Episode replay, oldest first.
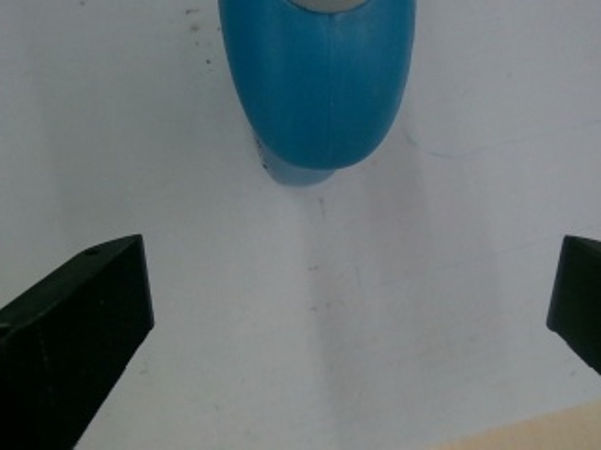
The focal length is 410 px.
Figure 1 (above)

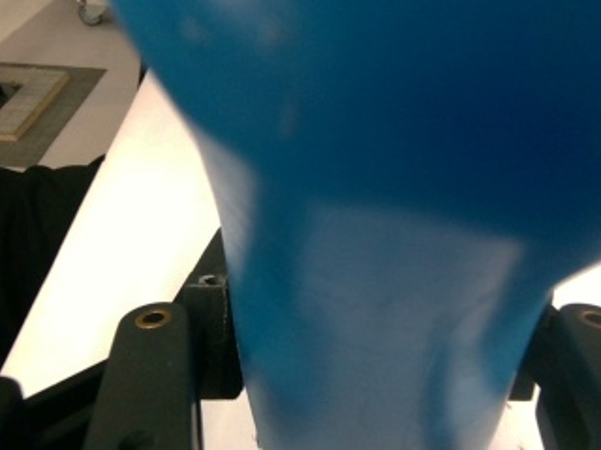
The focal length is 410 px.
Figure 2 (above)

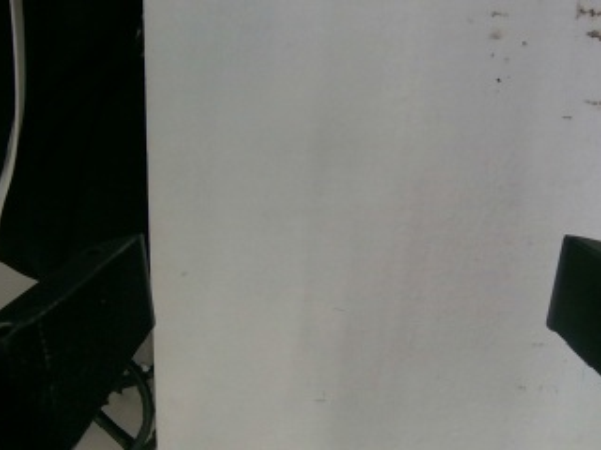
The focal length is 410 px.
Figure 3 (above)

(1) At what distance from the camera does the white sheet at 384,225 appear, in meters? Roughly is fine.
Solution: 0.22 metres from the camera.
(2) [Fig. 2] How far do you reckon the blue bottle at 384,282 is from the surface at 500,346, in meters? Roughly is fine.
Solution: Close to 0.03 metres.
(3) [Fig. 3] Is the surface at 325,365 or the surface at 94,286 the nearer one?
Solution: The surface at 94,286, I think.
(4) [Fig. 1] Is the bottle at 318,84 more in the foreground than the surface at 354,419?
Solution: yes
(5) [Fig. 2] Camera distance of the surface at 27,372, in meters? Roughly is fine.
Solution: I'd estimate 0.20 metres.
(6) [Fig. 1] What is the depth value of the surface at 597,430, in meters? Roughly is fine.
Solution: 0.29 metres or so.
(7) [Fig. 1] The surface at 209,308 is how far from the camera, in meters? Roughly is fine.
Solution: It's about 0.26 metres away.
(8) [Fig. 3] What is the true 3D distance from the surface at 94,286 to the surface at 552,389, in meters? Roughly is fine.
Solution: It comes to 0.25 metres.
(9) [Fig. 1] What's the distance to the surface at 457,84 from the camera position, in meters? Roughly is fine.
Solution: 0.27 metres, roughly.
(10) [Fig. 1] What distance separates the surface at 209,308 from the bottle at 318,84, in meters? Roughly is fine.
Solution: Looks like 0.19 metres.
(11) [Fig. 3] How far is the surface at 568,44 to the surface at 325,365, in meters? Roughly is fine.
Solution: I get 0.21 metres.
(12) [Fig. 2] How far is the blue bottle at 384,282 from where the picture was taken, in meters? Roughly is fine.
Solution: The blue bottle at 384,282 sits about 0.05 metres away.
